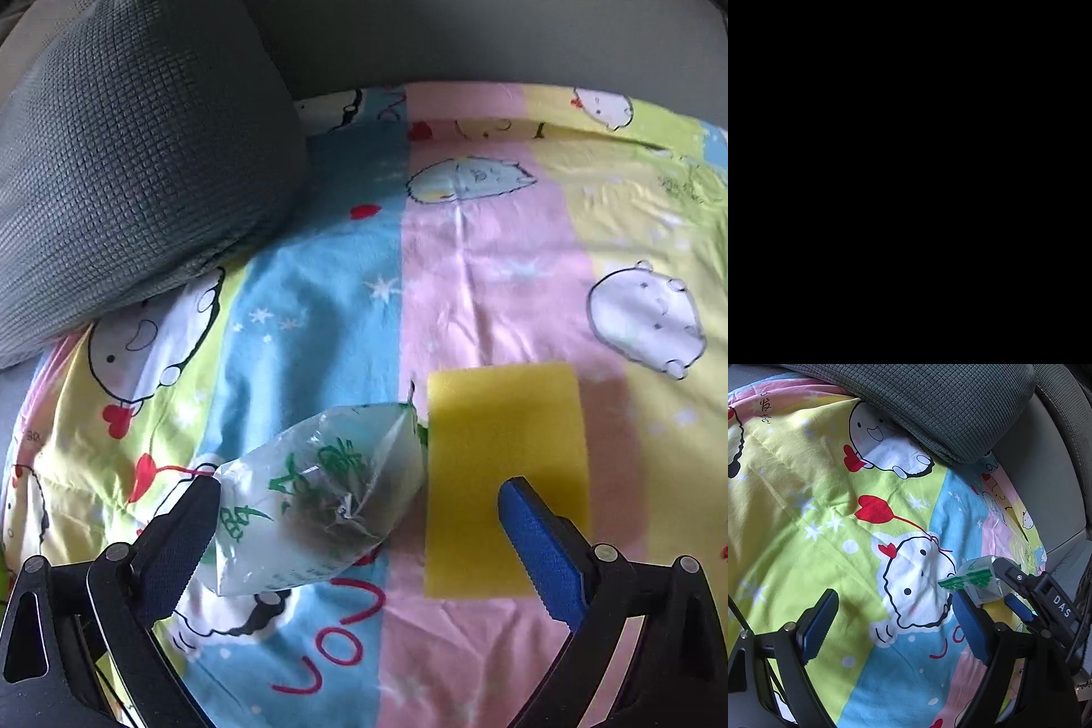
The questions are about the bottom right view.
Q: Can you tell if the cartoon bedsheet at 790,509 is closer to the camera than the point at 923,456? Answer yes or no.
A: yes
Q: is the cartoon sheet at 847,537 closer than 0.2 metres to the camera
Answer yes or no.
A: yes
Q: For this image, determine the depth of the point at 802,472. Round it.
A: 0.12 metres
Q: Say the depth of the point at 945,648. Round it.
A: 0.17 metres
